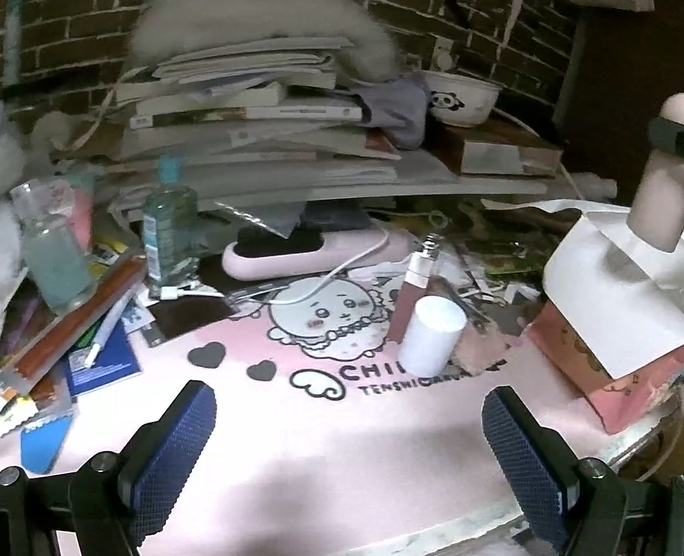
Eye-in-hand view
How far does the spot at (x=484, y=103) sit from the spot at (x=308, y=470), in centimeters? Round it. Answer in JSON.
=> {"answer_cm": 44}
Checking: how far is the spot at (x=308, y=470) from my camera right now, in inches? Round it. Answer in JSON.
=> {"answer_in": 8}
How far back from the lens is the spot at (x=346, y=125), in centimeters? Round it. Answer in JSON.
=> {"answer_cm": 41}
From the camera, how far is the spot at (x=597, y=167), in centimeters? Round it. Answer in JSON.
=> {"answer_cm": 65}
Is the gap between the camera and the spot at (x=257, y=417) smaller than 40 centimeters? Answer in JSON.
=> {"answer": true}
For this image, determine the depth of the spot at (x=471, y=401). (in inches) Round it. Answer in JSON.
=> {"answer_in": 10}
